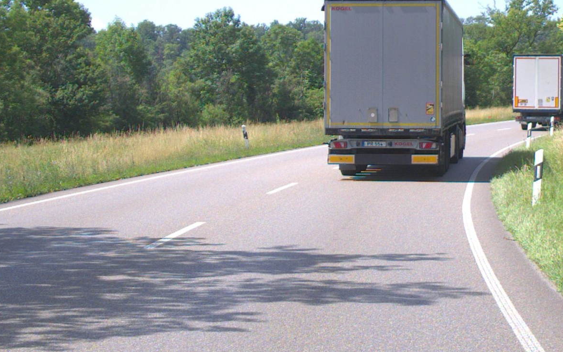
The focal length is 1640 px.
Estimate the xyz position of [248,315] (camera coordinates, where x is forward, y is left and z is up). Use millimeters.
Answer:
(12482, 246, -1044)

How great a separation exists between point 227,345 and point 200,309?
6.52 feet

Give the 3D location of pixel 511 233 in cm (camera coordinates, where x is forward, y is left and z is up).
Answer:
(2076, -292, -73)

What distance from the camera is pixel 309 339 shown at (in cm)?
1121

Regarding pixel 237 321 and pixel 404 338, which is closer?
pixel 404 338

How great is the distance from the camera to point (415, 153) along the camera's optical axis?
34917 millimetres

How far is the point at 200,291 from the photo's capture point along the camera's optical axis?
1397 cm

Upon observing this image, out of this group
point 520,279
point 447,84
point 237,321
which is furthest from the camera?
point 447,84

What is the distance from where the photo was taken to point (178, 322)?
12.0 m

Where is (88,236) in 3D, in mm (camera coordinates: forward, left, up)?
(20166, 2355, -727)

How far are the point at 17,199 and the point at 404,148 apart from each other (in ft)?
31.7

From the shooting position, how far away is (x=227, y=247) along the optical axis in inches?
730

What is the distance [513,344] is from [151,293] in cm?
410

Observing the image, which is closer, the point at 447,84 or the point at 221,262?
the point at 221,262

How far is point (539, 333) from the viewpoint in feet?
37.8

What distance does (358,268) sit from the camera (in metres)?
16.2

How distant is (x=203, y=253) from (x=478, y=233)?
4.40 m

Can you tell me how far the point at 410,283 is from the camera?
584 inches

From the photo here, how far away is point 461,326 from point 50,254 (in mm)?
6941

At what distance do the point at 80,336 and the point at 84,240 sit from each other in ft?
26.3

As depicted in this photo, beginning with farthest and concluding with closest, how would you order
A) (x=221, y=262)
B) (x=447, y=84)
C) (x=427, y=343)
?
(x=447, y=84) > (x=221, y=262) > (x=427, y=343)

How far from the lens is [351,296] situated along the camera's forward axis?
13697 mm

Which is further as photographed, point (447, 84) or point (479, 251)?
point (447, 84)
